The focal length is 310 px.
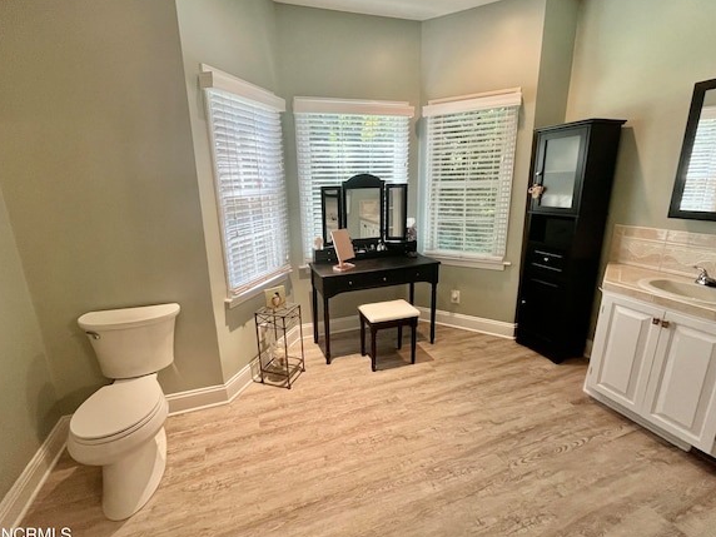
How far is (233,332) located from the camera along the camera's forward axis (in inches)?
85.7

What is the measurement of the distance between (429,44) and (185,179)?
245 centimetres

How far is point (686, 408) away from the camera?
1.71 meters

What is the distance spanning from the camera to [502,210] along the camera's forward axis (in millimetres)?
2771

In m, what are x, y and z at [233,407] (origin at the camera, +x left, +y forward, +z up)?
(0.87, 2.12, -0.95)

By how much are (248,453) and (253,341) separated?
833 millimetres

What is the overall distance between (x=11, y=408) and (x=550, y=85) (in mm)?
4024

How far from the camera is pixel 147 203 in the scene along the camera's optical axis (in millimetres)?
1713

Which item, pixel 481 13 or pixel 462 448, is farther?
pixel 481 13

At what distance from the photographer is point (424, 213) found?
10.2ft

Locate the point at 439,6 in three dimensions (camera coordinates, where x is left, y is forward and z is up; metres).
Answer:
(-0.67, 2.53, 2.16)

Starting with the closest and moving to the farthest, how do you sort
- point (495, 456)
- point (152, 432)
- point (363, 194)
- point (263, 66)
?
point (152, 432) < point (495, 456) < point (263, 66) < point (363, 194)

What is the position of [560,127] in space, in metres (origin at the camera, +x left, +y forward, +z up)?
(-1.48, 2.32, 1.04)

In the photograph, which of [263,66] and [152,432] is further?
[263,66]

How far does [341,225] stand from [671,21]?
2546 millimetres

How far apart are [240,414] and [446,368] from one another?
5.22ft

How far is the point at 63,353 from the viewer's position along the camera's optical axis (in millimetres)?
1761

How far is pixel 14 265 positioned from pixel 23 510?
119 cm

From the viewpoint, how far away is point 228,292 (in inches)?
82.0

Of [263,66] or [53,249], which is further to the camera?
[263,66]

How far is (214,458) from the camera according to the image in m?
1.73

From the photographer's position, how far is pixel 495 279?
2953 millimetres

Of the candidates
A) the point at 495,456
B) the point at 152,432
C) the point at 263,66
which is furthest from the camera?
the point at 263,66
